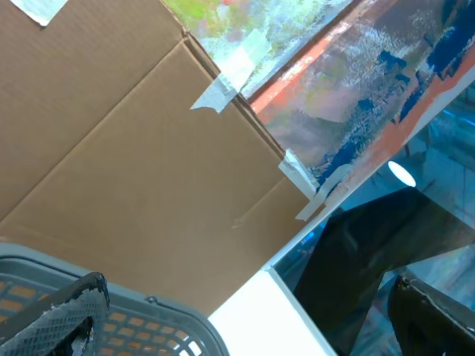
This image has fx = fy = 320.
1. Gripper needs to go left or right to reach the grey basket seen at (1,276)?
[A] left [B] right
[A] left
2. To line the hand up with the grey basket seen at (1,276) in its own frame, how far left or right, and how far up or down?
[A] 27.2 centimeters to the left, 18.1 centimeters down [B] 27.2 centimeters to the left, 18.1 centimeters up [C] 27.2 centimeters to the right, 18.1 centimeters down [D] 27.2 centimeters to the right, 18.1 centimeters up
[A] 27.2 centimeters to the left, 18.1 centimeters down
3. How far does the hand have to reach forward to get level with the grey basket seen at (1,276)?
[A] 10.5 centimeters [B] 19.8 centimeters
[B] 19.8 centimeters
